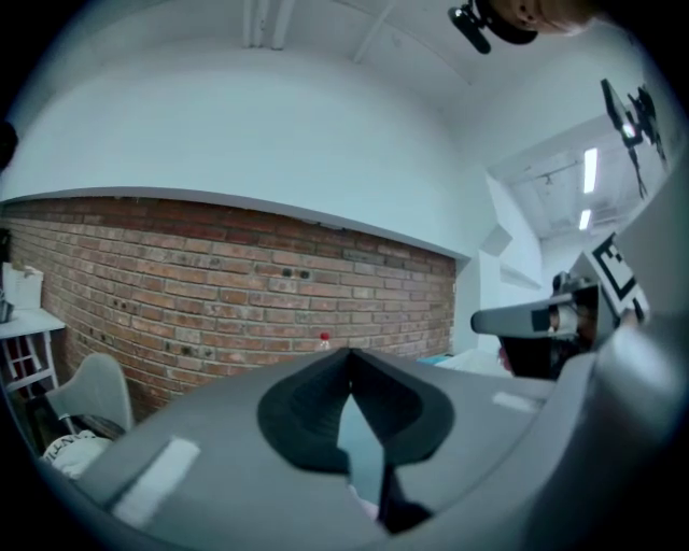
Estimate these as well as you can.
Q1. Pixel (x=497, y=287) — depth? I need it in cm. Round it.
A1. 101

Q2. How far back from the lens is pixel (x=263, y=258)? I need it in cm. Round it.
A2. 60

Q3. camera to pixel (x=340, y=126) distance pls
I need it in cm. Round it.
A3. 66

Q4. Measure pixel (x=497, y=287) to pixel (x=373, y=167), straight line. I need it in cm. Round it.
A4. 128

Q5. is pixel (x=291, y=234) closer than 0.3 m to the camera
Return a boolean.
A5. false

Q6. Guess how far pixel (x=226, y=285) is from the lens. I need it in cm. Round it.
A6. 53

